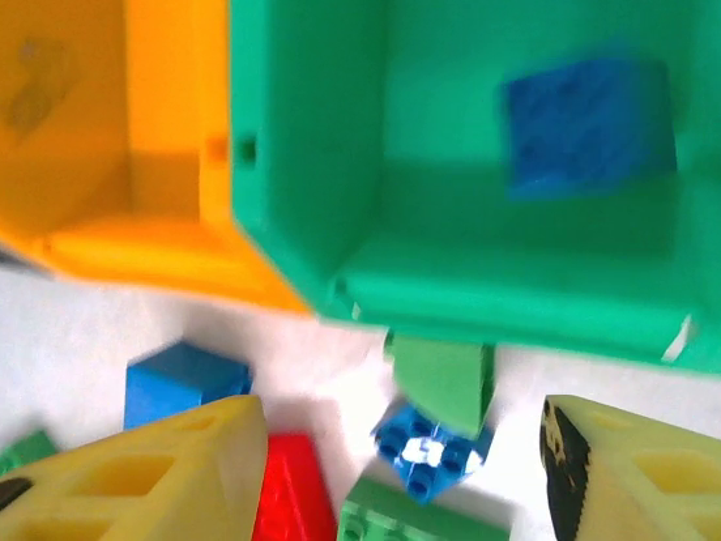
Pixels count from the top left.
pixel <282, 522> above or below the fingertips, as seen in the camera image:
below
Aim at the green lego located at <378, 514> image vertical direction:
down
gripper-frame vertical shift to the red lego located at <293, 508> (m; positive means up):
-0.12
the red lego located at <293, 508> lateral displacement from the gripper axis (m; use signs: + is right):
-0.04
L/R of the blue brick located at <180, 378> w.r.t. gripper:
left
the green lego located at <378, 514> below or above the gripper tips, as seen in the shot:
below
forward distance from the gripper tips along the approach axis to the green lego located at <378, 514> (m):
0.06
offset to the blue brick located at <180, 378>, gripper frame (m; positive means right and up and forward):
-0.09, -0.07, 0.09
